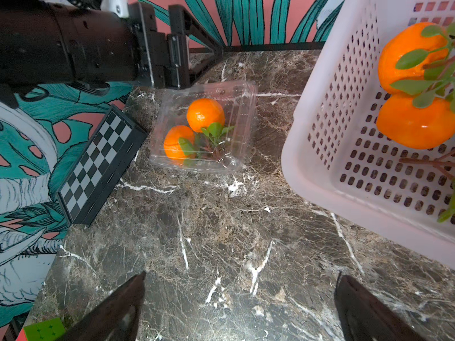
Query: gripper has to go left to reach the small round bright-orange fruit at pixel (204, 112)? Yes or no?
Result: Yes
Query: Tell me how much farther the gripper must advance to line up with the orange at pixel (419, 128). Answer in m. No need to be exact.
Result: 0.11 m
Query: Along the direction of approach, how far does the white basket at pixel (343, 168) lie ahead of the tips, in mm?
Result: 159 mm
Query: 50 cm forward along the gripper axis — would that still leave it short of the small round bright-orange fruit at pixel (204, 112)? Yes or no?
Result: No
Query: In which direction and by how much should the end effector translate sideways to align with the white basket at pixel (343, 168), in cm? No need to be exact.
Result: 13 cm to the right
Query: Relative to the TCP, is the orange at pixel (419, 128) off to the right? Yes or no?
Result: Yes
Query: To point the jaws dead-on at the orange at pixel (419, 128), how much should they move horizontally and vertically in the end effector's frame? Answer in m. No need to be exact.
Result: 0.16 m to the right, then 0.05 m up
